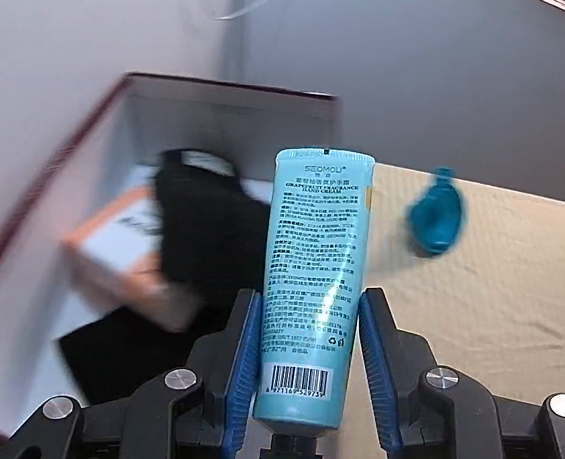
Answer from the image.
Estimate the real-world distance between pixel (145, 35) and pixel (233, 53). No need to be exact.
16 inches
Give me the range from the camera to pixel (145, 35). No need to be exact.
14 inches
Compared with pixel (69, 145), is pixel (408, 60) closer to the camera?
Nope
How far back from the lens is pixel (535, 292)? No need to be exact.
13 inches
